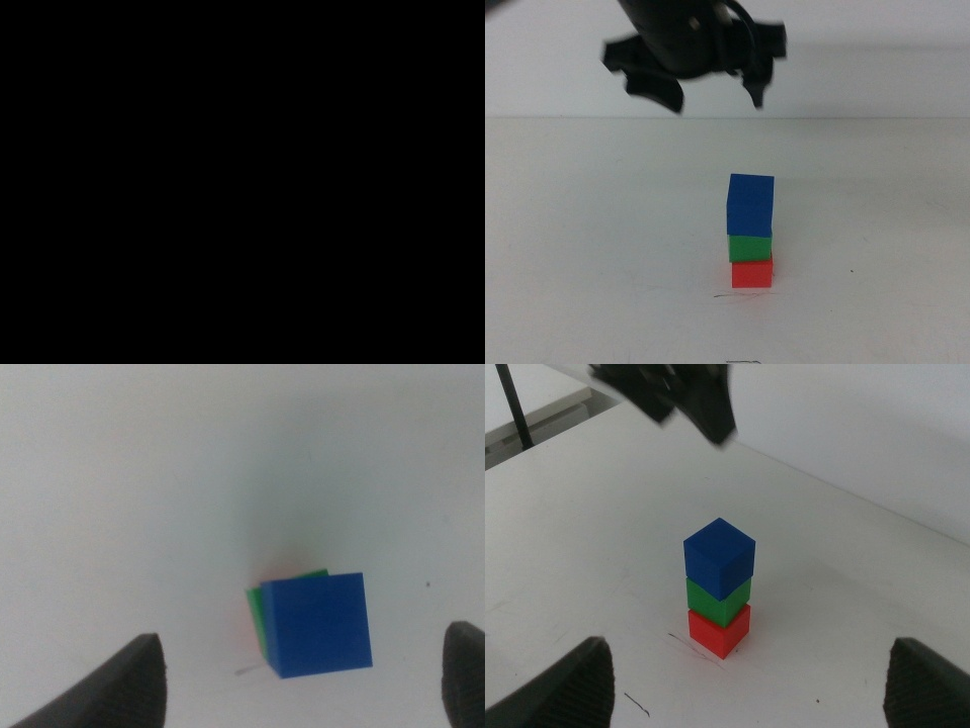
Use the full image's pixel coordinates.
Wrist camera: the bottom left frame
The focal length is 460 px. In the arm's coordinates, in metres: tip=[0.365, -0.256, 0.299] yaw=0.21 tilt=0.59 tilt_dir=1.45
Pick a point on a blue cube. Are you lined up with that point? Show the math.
Blue cube: at (316, 623)
Where the gripper would land: (240, 638)
Offset right in the picture ≈ 0.032 m
Offset up in the picture ≈ 0.010 m
Picture right, in the arm's axes = (cos(yaw), sin(yaw)) = (cos(0.21), sin(0.21)) = (0.978, 0.208)
Picture up, in the arm's axes = (-sin(yaw), cos(yaw)) = (-0.208, 0.978)
Move = offset right * picture right + offset up * picture up = 0.032 * (0.978, 0.208) + 0.010 * (-0.208, 0.978) = (0.029, 0.016) m
Target = tip + move = (0.365, -0.256) + (0.029, 0.016) = (0.394, -0.240) m
Distance to move = sqrt(0.029^2 + 0.016^2) = 0.033 m
Lined up (within 0.02 m)? 0.033 >= 0.02, so no
